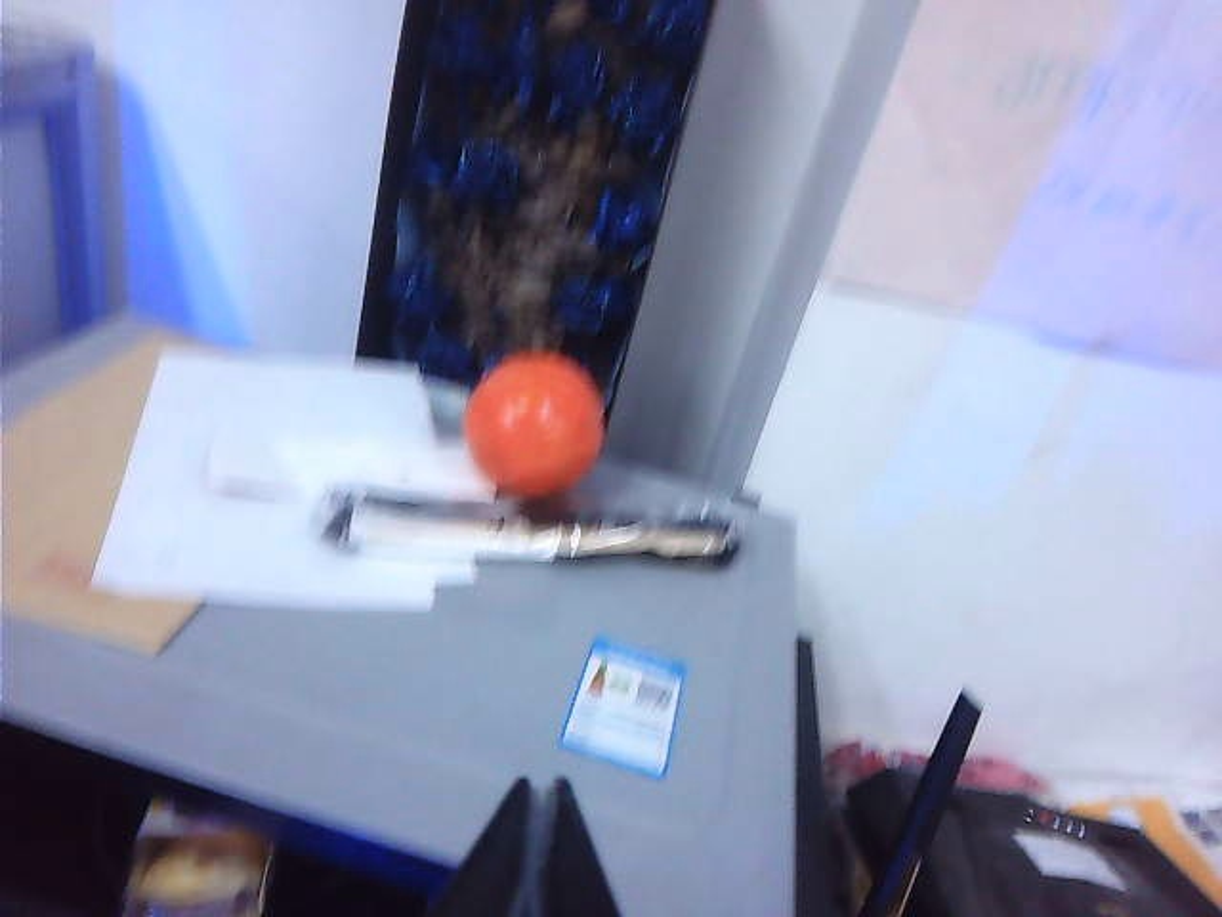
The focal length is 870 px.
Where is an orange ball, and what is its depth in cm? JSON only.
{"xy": [531, 421], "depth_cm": 44.9}
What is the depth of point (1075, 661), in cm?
73.7
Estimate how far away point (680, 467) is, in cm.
89.8
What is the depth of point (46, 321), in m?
0.762
